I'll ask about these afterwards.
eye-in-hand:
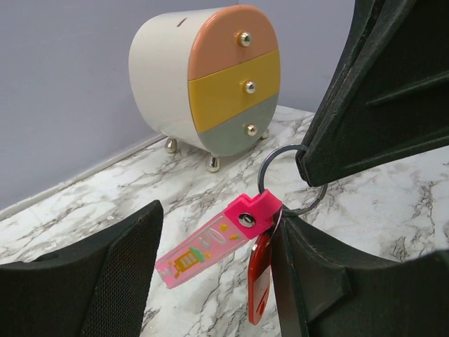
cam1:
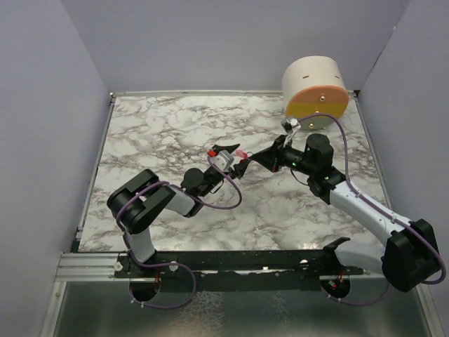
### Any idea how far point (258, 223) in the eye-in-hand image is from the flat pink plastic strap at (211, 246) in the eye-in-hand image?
29 mm or so.

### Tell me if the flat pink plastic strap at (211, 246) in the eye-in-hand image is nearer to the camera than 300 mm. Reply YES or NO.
YES.

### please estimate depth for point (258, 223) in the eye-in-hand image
Point (258, 223) in the eye-in-hand image sits about 118 mm away.

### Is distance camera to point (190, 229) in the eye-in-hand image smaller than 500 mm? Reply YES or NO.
YES.

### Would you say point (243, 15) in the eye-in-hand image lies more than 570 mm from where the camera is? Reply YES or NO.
NO.

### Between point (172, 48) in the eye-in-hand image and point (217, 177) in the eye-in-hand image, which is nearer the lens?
Point (172, 48) in the eye-in-hand image is closer.

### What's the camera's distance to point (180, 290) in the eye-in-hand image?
Close to 310 mm.

